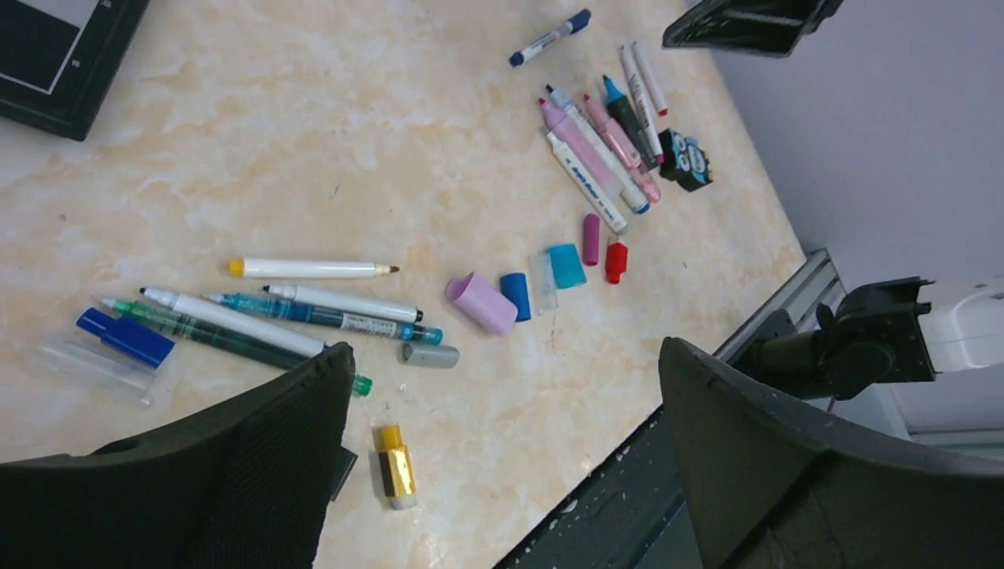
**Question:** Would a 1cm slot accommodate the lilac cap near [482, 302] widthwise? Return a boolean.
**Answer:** False

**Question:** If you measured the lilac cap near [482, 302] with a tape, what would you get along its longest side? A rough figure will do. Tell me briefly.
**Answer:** close to 5cm

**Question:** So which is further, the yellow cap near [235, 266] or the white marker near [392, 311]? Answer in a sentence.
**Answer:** It's the white marker.

